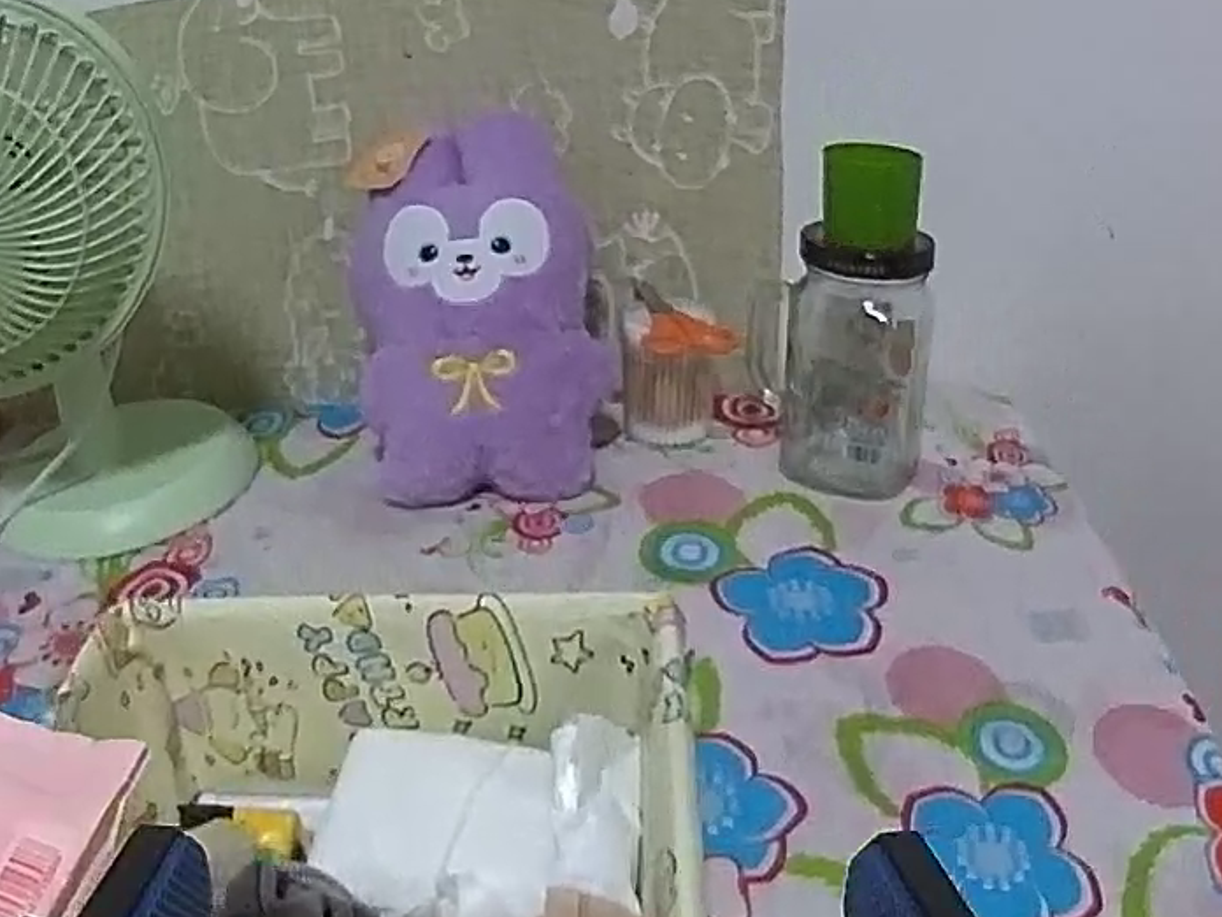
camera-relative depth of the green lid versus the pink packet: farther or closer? Farther.
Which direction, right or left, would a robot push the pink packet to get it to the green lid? Right.
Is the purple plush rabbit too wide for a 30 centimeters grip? No.
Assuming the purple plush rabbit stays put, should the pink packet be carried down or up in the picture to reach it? Up.
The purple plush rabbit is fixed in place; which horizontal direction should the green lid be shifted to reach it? Left.
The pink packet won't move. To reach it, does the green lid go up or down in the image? Down.
